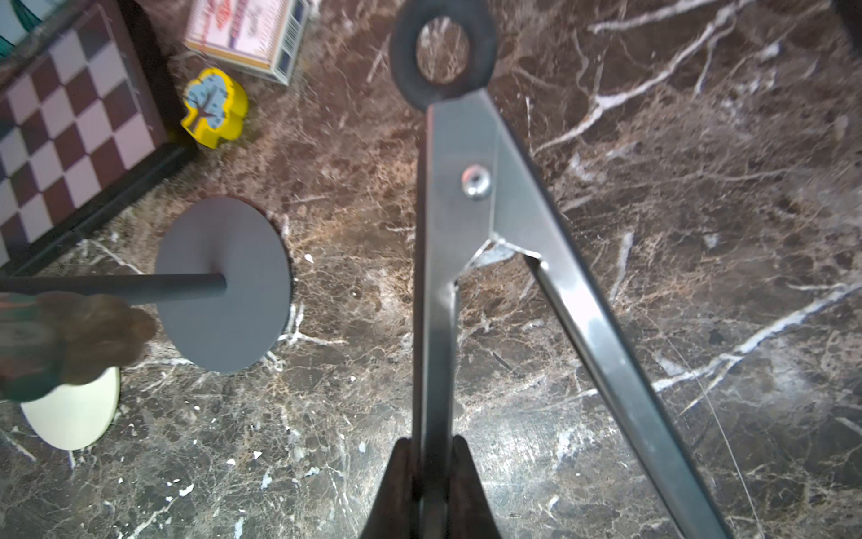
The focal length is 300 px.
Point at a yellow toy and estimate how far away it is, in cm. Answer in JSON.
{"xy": [213, 96], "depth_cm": 24.5}
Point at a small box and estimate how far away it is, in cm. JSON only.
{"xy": [244, 32], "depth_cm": 23.5}
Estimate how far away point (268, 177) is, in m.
0.253
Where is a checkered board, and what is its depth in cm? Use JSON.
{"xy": [82, 126], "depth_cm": 25.8}
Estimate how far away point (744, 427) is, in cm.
18.4
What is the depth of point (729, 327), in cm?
18.5
